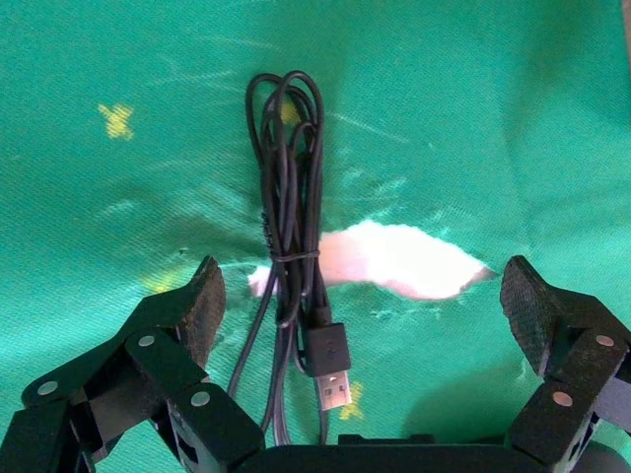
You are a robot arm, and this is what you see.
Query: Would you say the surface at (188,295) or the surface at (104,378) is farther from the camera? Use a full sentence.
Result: Looking at the surface at (188,295) and the surface at (104,378), the one further back is the surface at (188,295).
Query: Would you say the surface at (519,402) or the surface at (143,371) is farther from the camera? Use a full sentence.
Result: Looking at the surface at (519,402) and the surface at (143,371), the one further back is the surface at (519,402).
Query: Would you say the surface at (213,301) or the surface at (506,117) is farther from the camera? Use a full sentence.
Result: Looking at the surface at (213,301) and the surface at (506,117), the one further back is the surface at (506,117).
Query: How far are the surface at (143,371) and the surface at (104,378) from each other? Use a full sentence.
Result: As the crow flies, the surface at (143,371) to the surface at (104,378) is 1.0cm.
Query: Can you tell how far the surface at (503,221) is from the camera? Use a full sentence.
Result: The distance between the lens and the surface at (503,221) is 18.0cm.
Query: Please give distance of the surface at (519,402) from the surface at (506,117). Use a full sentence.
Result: The 3D distance between the surface at (519,402) and the surface at (506,117) comes to 12.2cm.
